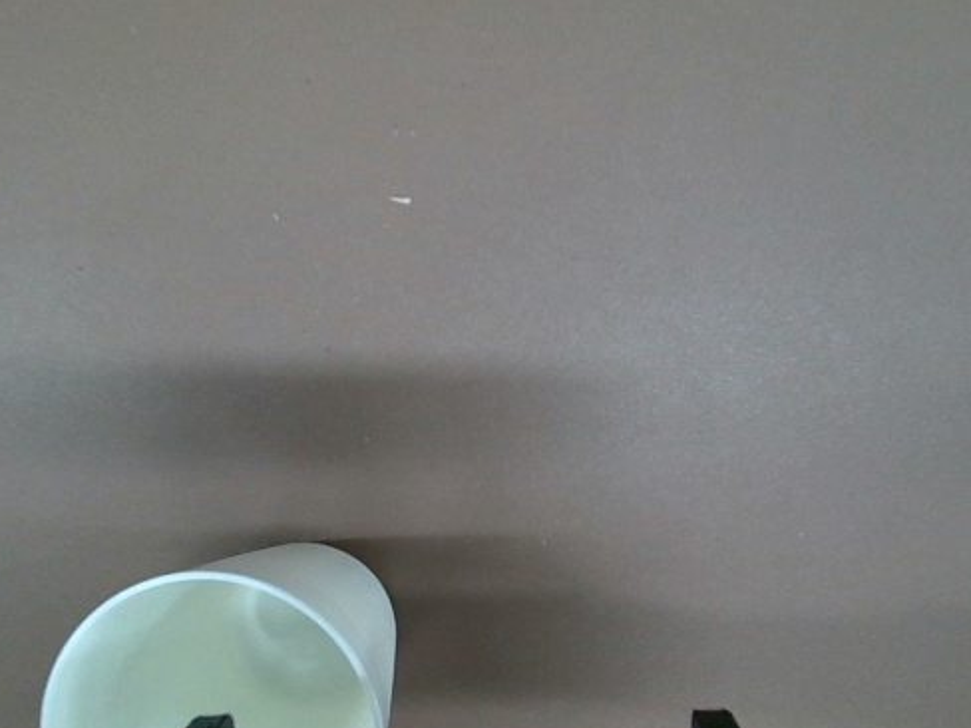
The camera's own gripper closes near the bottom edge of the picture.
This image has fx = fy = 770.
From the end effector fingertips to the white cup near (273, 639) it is 0.107m.
